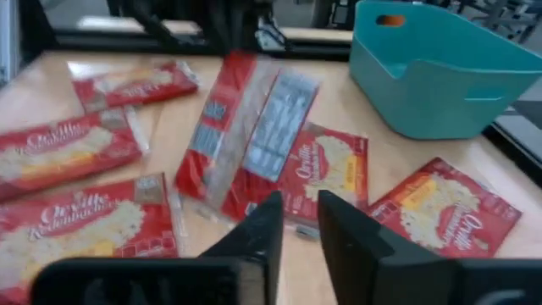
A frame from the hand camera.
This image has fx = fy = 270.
| finger-to-red popcorn bag at pixel x=57, y=152 gap | 0.313 meters |
| forward gap from the jaw tips along the gripper's pointing direction to the red packet at pixel x=446, y=214 | 0.152 meters |
| planar fingertip move to the basket at pixel x=441, y=73 | right: 0.183 meters, then up: 0.033 meters |
| fingertip line-up move for the red packet at pixel x=446, y=214 | right: 0.174 meters, then down: 0.106 meters |
| forward gap from the jaw tips along the gripper's pointing direction to the basket at pixel x=441, y=73 | 0.228 meters |
